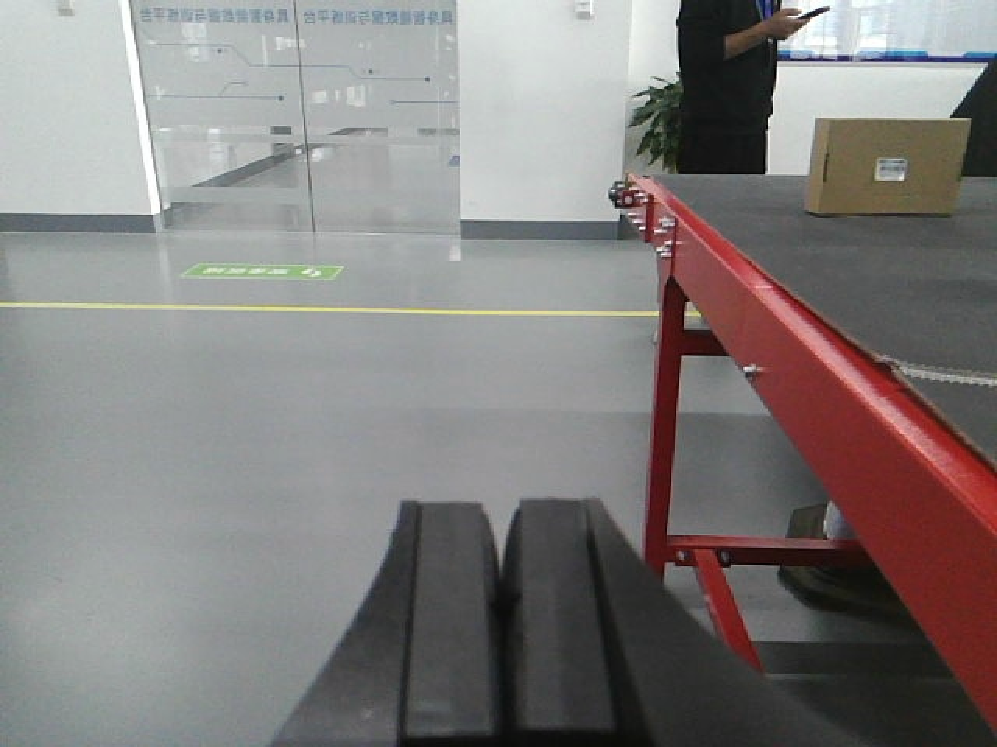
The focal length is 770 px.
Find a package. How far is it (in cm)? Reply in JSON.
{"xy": [874, 167], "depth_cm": 126.0}
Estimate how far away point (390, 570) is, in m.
0.105
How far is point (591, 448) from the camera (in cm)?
210.3
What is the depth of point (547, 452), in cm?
208.3
